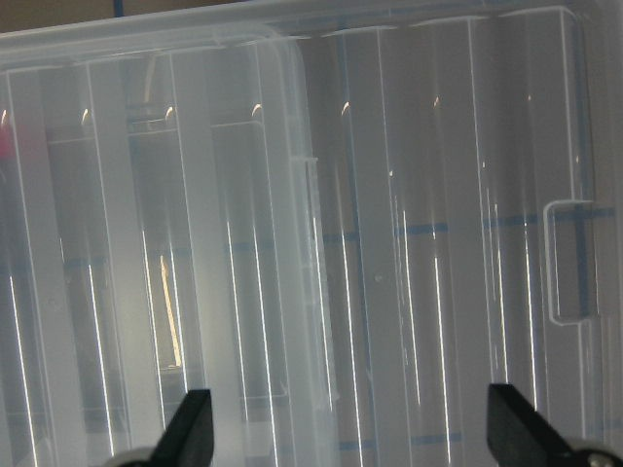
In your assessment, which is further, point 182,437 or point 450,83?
point 450,83

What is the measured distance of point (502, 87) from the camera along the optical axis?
0.480 m

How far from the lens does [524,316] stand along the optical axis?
0.497 m

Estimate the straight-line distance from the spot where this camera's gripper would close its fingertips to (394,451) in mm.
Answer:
408

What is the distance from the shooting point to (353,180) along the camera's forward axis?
491 millimetres

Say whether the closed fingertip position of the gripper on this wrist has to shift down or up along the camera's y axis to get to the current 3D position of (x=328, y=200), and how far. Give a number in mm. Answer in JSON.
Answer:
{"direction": "up", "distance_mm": 93}

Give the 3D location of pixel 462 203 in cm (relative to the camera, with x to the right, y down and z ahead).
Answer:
(16.2, -3.2, 49.1)

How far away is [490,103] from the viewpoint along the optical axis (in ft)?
1.581

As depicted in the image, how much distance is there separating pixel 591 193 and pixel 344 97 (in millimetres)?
285

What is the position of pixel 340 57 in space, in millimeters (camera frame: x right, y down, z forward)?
(28, -187, 481)

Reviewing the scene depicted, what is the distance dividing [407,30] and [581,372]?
0.419 metres

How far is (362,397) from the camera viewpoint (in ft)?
1.668

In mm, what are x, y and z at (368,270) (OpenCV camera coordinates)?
(60, 41, 498)

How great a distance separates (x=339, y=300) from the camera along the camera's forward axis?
50.1cm

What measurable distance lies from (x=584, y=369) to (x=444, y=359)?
0.509 ft

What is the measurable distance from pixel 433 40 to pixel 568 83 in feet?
0.490

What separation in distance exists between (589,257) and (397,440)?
0.292 metres

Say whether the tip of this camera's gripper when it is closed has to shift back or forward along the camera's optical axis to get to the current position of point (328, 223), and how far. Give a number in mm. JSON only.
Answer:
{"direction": "forward", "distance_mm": 335}

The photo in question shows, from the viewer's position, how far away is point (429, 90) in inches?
18.99

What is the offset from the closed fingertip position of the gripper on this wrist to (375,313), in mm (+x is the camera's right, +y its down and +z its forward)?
(57, 31, 341)

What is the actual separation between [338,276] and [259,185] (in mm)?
132

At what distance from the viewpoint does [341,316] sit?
1.647 feet

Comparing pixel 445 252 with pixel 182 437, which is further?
pixel 445 252

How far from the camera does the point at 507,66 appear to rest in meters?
0.478

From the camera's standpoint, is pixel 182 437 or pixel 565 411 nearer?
pixel 182 437
